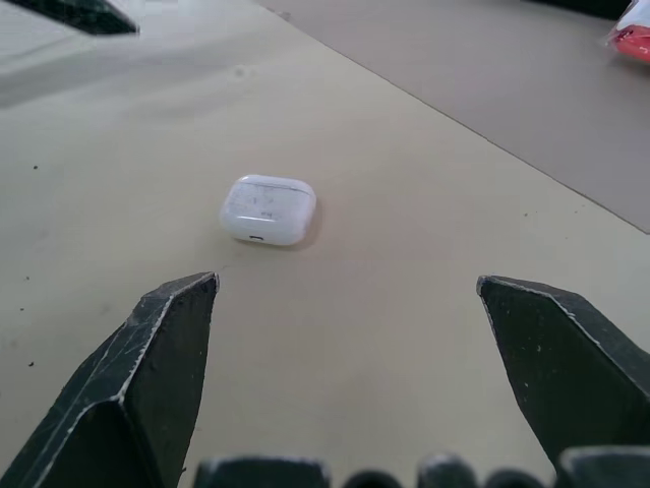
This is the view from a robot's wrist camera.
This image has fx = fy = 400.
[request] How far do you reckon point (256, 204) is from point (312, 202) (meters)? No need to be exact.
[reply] 0.03 meters
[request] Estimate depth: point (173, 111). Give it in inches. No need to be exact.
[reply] 12 inches
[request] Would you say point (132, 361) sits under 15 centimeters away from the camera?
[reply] Yes
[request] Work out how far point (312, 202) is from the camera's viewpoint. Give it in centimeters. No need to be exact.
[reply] 22 centimeters
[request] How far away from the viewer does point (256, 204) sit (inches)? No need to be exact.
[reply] 9 inches
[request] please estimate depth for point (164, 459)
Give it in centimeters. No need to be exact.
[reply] 6 centimeters
